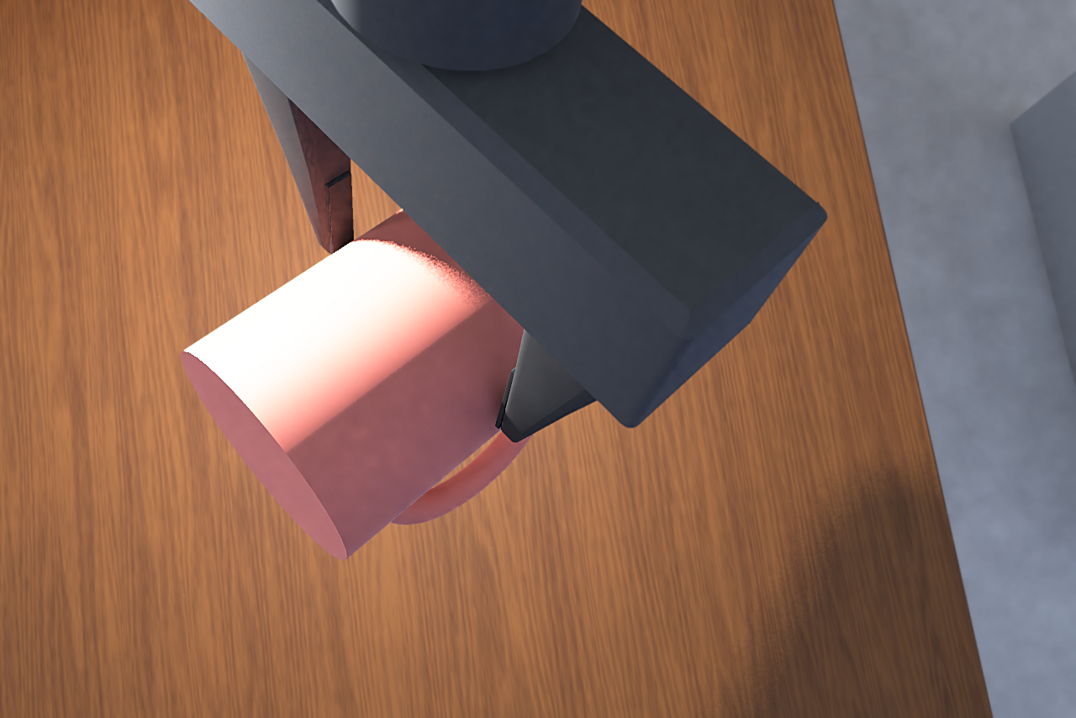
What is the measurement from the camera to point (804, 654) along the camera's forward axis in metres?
0.507

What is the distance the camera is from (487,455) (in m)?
0.312

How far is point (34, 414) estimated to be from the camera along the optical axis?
1.728 ft

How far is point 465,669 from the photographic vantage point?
0.505 metres

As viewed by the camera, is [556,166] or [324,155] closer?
[556,166]

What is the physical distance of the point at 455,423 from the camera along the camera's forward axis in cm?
23.7

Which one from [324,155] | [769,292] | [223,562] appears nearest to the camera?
[769,292]

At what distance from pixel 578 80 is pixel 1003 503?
1.255 metres

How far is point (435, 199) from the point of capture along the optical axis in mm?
162

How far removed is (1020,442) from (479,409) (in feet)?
3.926

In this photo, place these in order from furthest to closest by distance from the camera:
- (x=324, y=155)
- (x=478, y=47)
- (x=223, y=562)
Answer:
(x=223, y=562)
(x=324, y=155)
(x=478, y=47)

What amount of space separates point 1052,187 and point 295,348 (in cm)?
127.7

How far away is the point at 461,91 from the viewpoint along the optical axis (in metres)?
0.143

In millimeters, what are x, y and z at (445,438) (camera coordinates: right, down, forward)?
(-24, 21, 236)

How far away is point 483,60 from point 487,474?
0.190 metres

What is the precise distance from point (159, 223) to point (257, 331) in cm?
36.8

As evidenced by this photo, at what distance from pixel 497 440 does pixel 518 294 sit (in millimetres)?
160

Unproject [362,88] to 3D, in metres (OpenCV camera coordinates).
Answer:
(-0.031, -0.048, 0.157)

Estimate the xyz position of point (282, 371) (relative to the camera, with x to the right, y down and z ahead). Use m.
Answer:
(-0.062, 0.003, 0.216)

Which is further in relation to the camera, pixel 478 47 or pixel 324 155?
pixel 324 155

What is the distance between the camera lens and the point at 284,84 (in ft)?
0.593

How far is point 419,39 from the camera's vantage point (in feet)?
0.446
